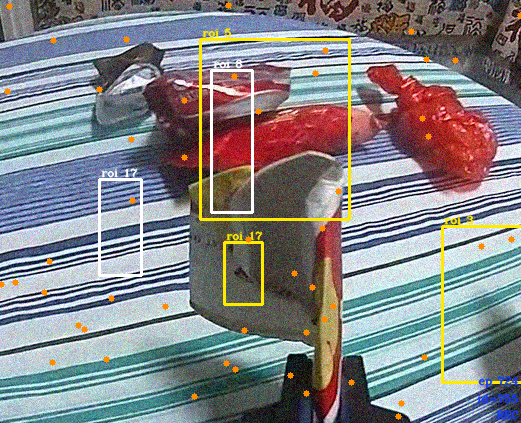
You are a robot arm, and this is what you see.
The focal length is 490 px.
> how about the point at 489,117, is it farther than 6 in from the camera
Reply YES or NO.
YES
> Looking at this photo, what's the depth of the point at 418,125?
11.8 in
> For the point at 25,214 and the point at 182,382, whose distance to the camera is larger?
The point at 25,214
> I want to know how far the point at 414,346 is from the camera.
8.0 in
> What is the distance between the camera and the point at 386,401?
7.3 in
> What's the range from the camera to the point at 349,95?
14.2 in
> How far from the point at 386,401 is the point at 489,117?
10.7 in
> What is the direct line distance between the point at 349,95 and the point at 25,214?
9.6 in
